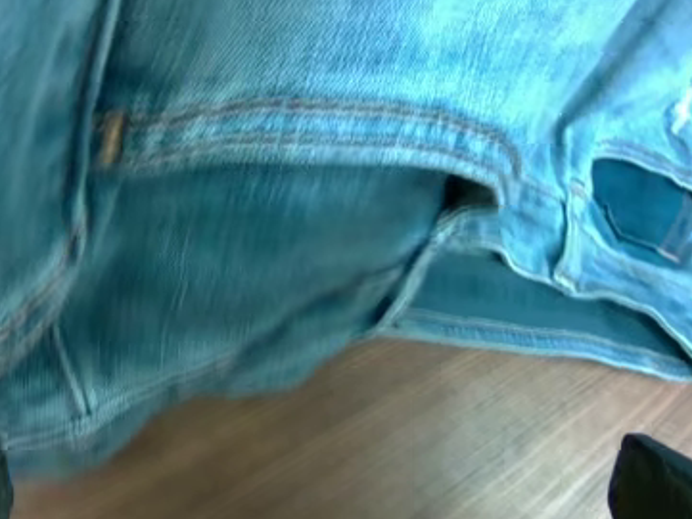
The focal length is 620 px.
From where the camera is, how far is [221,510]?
0.19 m

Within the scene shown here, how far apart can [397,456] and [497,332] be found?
69 mm

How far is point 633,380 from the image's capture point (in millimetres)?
304

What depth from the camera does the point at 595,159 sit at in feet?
1.00

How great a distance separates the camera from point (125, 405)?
17.1 cm

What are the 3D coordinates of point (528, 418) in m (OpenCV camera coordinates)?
(0.075, 0.066, 0.262)

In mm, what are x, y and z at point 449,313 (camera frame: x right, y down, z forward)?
(40, 21, 248)

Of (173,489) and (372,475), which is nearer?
(173,489)

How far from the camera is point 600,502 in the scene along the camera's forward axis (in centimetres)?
27.2

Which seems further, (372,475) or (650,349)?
(650,349)

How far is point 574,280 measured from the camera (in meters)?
0.28

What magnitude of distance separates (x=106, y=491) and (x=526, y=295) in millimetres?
181

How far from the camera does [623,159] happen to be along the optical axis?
12.31 inches

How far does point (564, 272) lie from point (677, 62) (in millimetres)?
112

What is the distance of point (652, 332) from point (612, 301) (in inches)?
1.22

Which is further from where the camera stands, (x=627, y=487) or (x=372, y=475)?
(x=372, y=475)

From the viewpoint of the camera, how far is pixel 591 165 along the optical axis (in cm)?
29.6

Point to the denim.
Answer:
[275, 148]
